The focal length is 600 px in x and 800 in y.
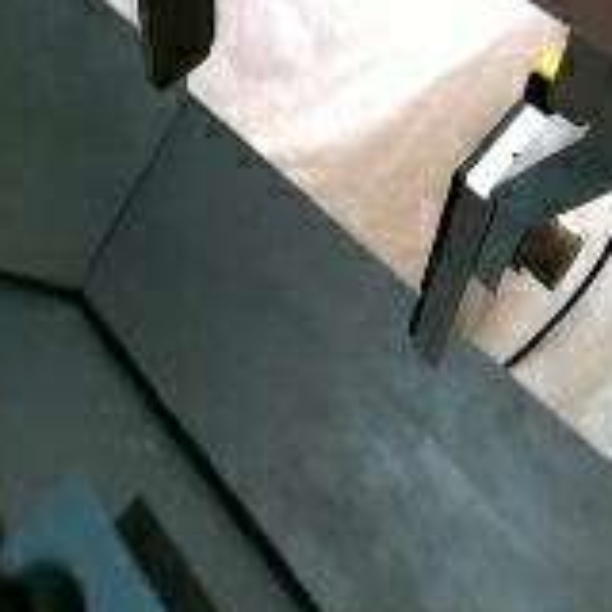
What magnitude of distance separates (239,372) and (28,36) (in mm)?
247

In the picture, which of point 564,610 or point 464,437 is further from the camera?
point 464,437

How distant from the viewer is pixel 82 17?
48.3cm

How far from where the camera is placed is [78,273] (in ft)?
1.495

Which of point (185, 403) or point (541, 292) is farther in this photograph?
point (541, 292)

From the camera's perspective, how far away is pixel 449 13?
58.9 centimetres

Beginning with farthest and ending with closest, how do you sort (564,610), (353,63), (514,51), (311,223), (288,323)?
1. (353,63)
2. (514,51)
3. (311,223)
4. (288,323)
5. (564,610)

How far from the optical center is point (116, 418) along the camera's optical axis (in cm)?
37.3

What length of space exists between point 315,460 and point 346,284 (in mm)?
127

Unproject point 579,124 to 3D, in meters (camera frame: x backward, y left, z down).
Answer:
(-0.099, -0.044, -0.022)

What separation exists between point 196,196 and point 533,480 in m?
0.313

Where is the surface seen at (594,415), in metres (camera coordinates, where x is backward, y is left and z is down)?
(-0.513, -0.237, 0.067)

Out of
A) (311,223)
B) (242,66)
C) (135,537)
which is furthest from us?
(242,66)

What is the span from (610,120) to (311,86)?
0.561m

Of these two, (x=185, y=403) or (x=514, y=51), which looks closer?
(x=185, y=403)

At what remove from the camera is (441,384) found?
436 mm

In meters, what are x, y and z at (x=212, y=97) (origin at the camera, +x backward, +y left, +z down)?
(-0.678, 0.108, -0.179)

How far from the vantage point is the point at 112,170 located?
1.638ft

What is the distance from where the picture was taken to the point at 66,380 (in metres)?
0.366

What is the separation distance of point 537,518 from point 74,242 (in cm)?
35.8

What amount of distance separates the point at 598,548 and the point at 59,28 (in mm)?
473

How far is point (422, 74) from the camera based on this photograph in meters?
0.592

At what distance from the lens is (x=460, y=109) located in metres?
0.575
